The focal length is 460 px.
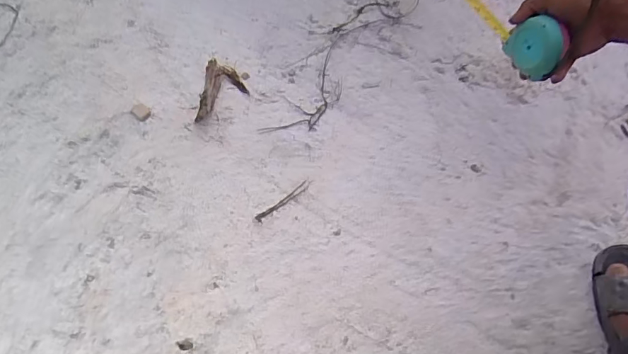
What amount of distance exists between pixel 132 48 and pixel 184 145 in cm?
26.2

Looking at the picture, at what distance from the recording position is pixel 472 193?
72.1cm

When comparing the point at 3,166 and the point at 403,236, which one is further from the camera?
the point at 3,166

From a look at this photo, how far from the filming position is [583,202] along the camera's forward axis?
71.1cm

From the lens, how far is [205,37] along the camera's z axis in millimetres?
891

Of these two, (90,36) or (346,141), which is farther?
(90,36)

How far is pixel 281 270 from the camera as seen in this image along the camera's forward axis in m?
0.669

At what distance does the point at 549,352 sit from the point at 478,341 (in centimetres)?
9.5

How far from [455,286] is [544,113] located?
36.2 cm

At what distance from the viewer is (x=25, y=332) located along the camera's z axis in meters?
0.636

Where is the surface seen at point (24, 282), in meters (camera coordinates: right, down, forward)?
(-0.426, 0.154, 0.676)

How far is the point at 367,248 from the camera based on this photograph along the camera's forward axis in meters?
0.685

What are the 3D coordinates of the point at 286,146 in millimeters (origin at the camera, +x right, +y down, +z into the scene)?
(-47, -52, 778)

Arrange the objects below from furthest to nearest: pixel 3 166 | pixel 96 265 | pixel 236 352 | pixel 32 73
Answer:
pixel 32 73
pixel 3 166
pixel 96 265
pixel 236 352

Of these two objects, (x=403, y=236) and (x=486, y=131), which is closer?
(x=403, y=236)

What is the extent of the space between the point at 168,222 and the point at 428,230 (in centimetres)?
39.8

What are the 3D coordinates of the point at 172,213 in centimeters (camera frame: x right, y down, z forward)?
(-22.1, 5.7, 71.9)

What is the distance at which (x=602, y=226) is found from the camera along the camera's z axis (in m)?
0.690

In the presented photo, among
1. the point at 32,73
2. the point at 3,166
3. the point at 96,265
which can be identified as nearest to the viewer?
the point at 96,265

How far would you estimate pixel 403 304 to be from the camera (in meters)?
0.642

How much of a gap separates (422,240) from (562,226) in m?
0.213

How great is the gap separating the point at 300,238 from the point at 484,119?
380 millimetres

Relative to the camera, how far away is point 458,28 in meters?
0.890
